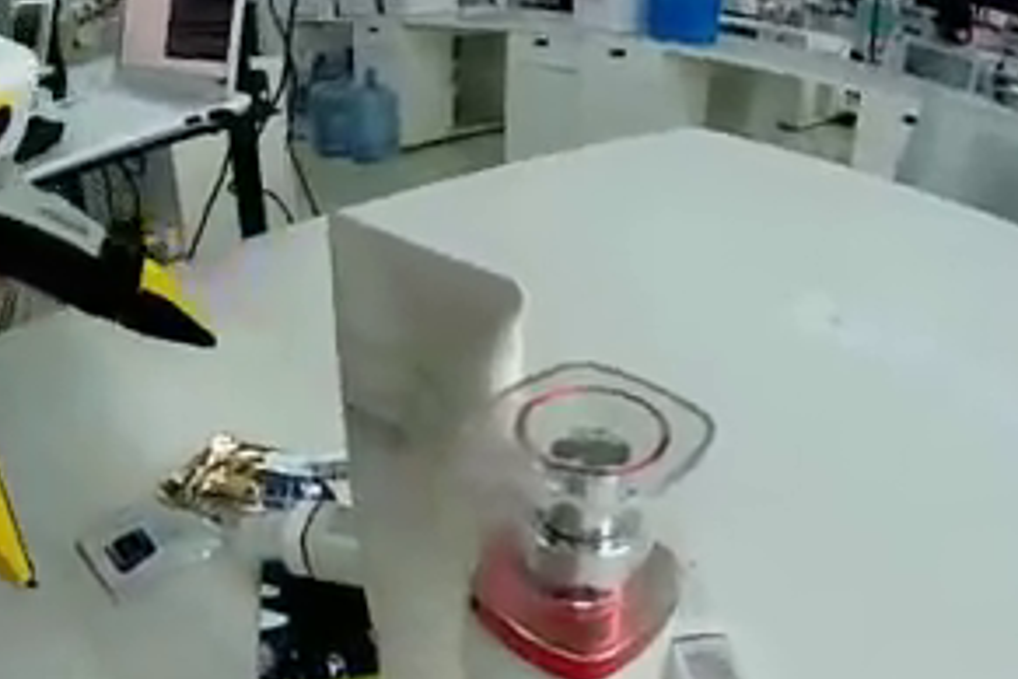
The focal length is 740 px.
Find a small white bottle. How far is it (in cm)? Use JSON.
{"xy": [578, 589], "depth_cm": 13.9}
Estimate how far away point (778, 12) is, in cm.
447.0
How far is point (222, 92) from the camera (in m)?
0.611
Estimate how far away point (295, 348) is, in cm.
49.2
